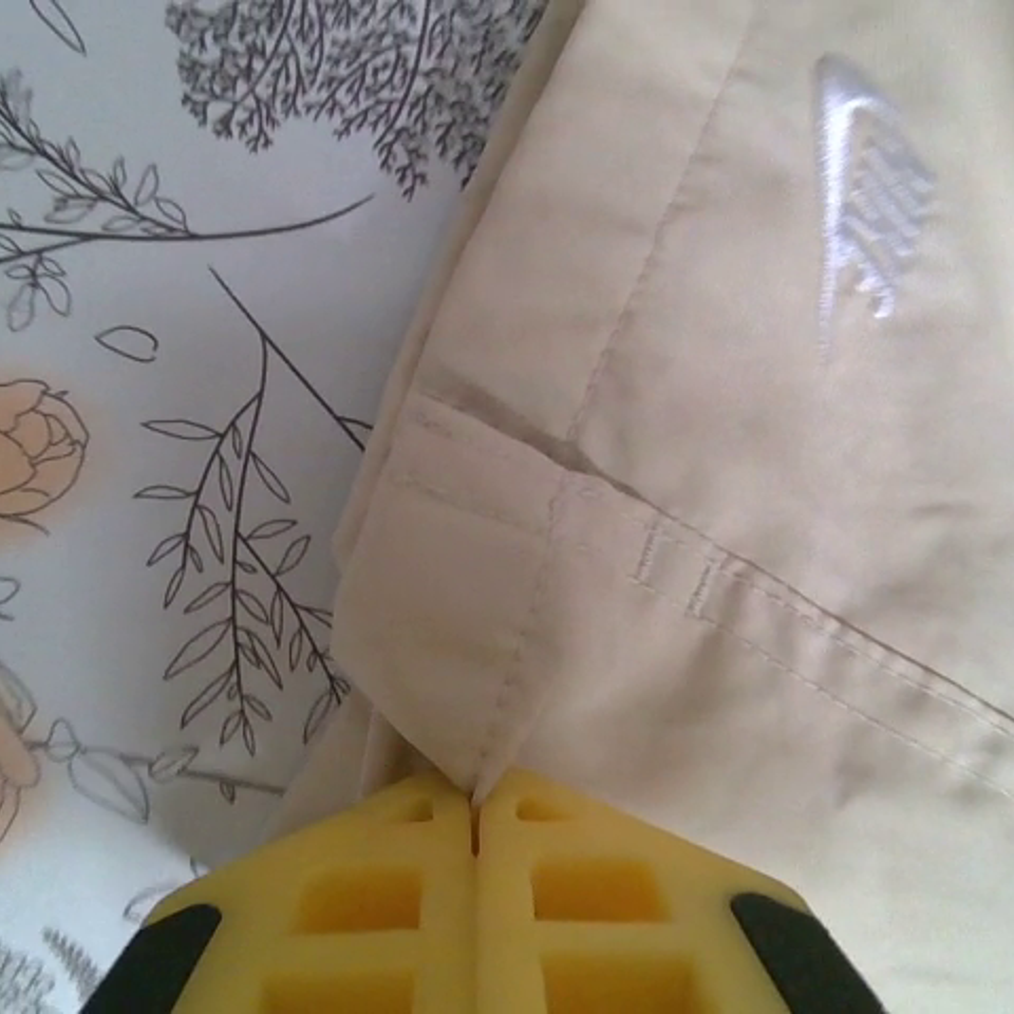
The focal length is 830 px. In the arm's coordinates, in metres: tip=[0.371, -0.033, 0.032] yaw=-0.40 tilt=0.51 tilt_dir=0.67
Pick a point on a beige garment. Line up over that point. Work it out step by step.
Beige garment: pixel (708, 558)
Spot straight below the gripper: (438, 759)
Gap right in the image: about 0.040 m
Gap up in the image: about 0.027 m
Image right, in the arm's axes = (cos(yaw), sin(yaw)) = (cos(-0.40), sin(-0.40)) = (0.921, -0.389)
Image up, in the arm's axes = (-sin(yaw), cos(yaw)) = (0.389, 0.921)
Move = gap right * image right + gap up * image up = 0.040 * (0.921, -0.389) + 0.027 * (0.389, 0.921) = (0.047, 0.009) m
New position = tip + move = (0.371, -0.033) + (0.047, 0.009) = (0.418, -0.024) m
Length of the move = sqrt(0.047^2 + 0.009^2) = 0.048 m
Lined up before moving (within 0.02 m)? 0.048 >= 0.02, so no
